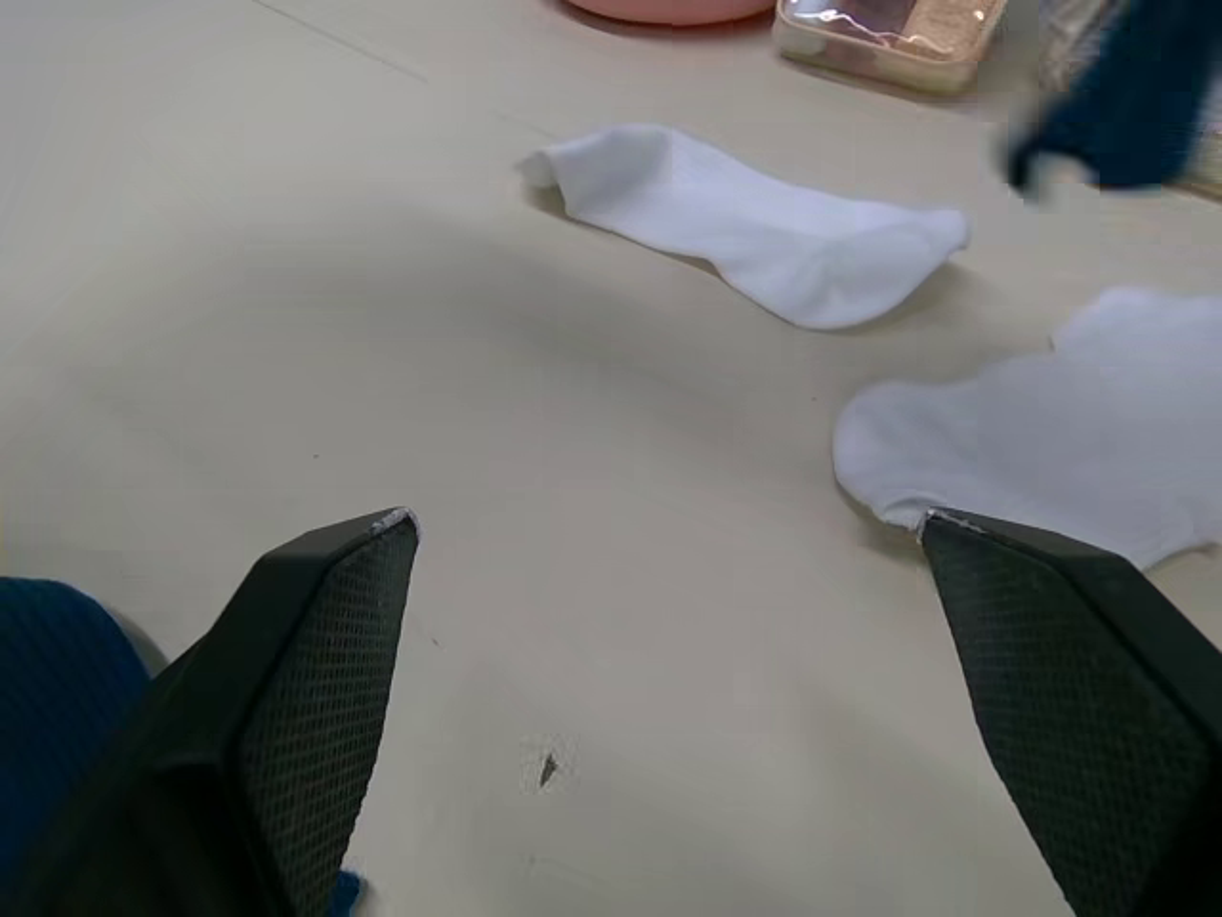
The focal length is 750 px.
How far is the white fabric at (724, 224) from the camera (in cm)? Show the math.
Real size ≈ 17.5 cm
Opposite edges: (522, 166), (920, 280)
Size in pixels = √((920 - 522)² + (280 - 166)²) = 414 px
Distance from the camera = focal length × real size / size in pixels = 750 × 17.5 / 414 = 31.7 cm
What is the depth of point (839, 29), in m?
0.413
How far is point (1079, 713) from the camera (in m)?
0.068
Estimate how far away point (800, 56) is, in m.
0.438
